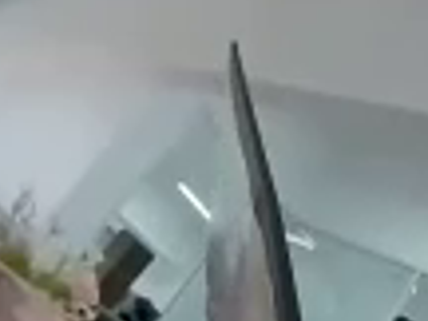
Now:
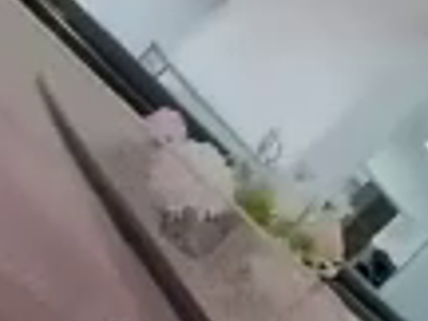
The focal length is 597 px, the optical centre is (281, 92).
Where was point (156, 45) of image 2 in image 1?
out of view
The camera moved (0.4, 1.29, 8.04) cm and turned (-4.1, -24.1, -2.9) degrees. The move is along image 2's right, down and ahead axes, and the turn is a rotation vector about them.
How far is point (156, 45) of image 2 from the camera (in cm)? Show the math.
Match in image 1: out of view, so can't triangulate
Estimated depth: about 631.3 cm
